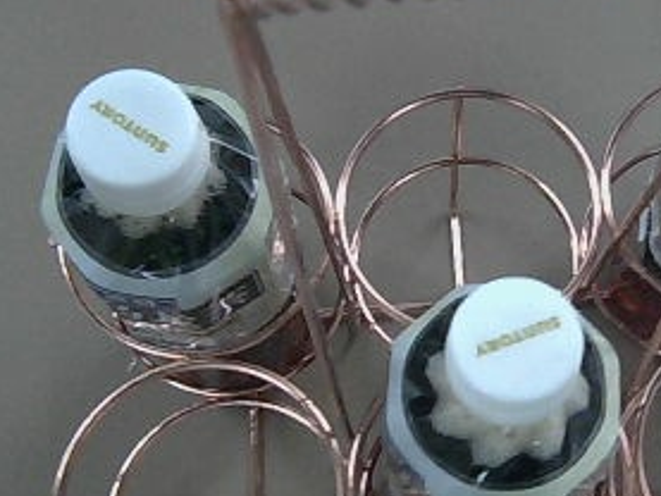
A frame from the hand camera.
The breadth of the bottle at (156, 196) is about 0.06 m.
